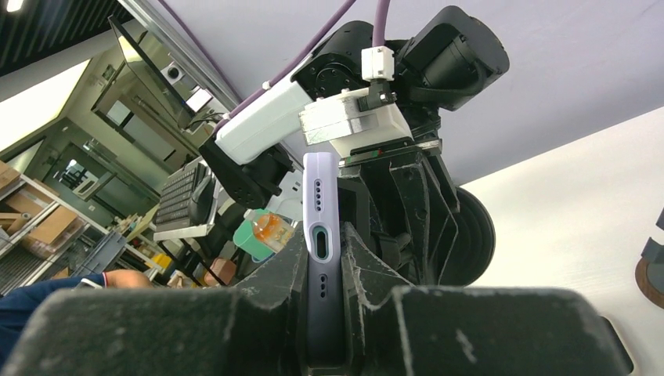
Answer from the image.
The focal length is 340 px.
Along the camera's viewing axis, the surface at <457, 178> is 0.796 metres out.
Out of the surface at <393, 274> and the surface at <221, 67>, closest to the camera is the surface at <393, 274>.
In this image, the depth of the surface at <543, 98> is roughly 0.631 metres.
